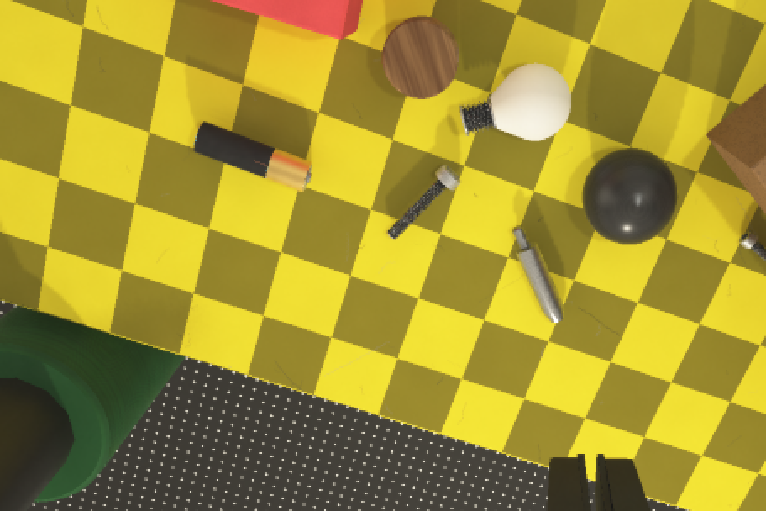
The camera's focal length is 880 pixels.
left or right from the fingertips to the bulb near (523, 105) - left
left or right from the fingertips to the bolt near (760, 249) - right
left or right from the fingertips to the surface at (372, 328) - left
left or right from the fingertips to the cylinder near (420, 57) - left
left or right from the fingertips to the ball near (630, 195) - right
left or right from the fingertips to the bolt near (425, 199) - left
